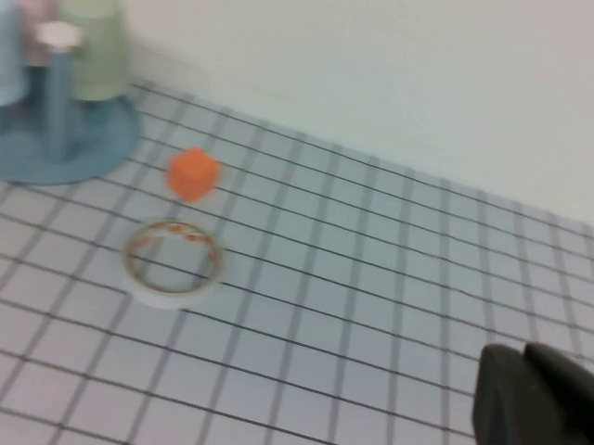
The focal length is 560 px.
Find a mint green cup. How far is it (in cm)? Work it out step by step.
Position in the image: (102, 62)
Edge pixels: (74, 51), (127, 43)
Apparent span = √((127 − 74)² + (51 − 43)²) = 54 px
Real span ≈ 5.3 cm
Distance from the camera = focal length × real span ÷ apparent span = 560 × 5.3 ÷ 54 = 55.0 cm
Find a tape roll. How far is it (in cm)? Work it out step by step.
Position in the image: (160, 297)
Edge pixels: (122, 265), (223, 265)
Apparent span = 223 − 122 = 101 px
Real span ≈ 9.1 cm
Distance from the camera = focal length × real span ÷ apparent span = 560 × 9.1 ÷ 101 = 50.5 cm
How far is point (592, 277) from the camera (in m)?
0.684
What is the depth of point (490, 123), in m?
0.668
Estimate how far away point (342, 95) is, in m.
0.671
